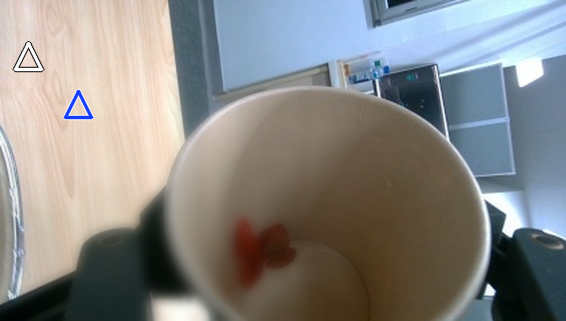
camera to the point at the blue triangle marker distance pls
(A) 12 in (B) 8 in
(A) 12 in

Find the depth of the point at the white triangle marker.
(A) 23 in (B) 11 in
(B) 11 in

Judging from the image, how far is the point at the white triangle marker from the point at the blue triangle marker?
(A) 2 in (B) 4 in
(A) 2 in

